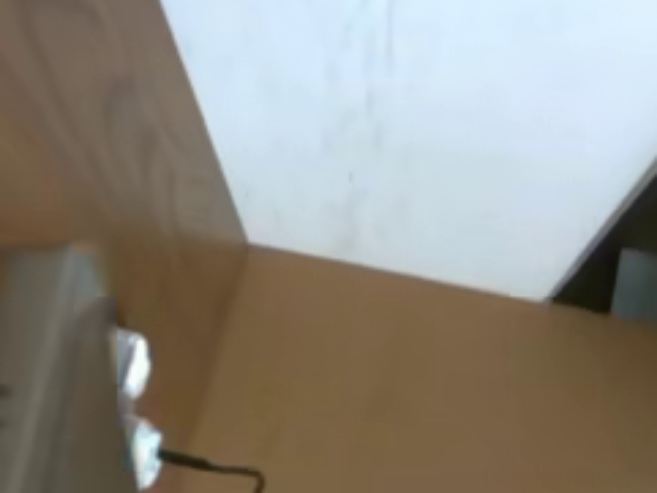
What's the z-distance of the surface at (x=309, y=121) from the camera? 74.6 centimeters.
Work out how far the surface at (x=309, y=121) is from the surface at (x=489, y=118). 15.5 centimeters.
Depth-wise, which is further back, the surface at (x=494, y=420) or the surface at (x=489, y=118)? The surface at (x=494, y=420).
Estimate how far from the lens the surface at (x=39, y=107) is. 45.5 centimeters.
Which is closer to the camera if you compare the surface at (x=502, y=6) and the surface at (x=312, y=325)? The surface at (x=502, y=6).
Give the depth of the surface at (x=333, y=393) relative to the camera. 102.6 centimeters.
